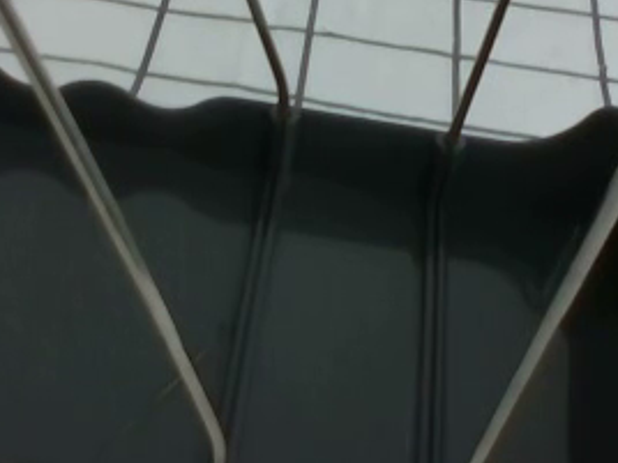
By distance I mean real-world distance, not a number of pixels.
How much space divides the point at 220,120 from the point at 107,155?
1.35 inches

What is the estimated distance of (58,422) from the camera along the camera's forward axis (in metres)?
0.326

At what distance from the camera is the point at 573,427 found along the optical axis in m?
0.347

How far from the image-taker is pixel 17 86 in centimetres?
40.8

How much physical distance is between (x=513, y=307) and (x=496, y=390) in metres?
0.033

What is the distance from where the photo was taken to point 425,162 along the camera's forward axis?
40.6 cm

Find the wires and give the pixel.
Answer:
(259,24)

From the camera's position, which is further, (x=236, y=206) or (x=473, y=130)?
(x=473, y=130)

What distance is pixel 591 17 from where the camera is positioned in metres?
0.515

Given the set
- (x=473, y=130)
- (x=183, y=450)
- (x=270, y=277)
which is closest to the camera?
(x=183, y=450)

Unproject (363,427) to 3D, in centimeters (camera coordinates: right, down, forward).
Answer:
(1.3, 4.8, 33.9)

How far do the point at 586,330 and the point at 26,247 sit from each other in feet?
0.494

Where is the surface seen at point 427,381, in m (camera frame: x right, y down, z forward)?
(0.030, 0.038, 0.355)

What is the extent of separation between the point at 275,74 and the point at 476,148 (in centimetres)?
8.0

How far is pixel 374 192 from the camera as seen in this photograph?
40.8 cm

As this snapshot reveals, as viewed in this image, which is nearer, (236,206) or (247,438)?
(247,438)

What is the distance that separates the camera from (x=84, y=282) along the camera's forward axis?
1.194 feet

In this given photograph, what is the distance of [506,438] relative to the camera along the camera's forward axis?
1.124 feet
